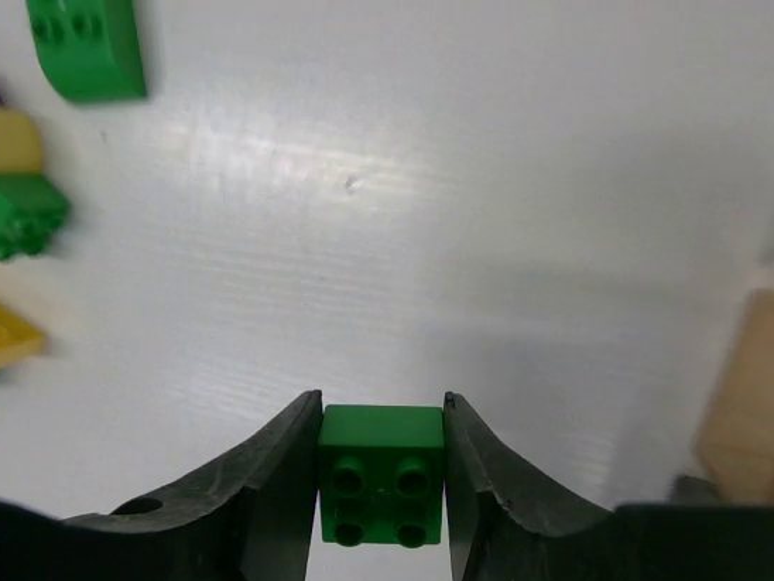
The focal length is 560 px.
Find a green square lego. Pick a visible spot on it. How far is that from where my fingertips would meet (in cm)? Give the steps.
Where the fingertips would meet: pixel (381, 406), depth ≈ 14.9 cm
Green square lego: pixel (380, 475), depth ≈ 13.1 cm
Ahead = object depth - fingertip depth = 13.1 - 14.9 = -1.8 cm
Right of the fingertips ≈ 0.0 cm
Down from the fingertips ≈ 1.4 cm
Straight-line distance = √(ahead² + right² + down²) = √((-1.8)² + 0.0² + 1.4²) = 2.3 cm
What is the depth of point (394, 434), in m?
0.132
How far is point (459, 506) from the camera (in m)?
0.101
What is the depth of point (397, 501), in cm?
13.3
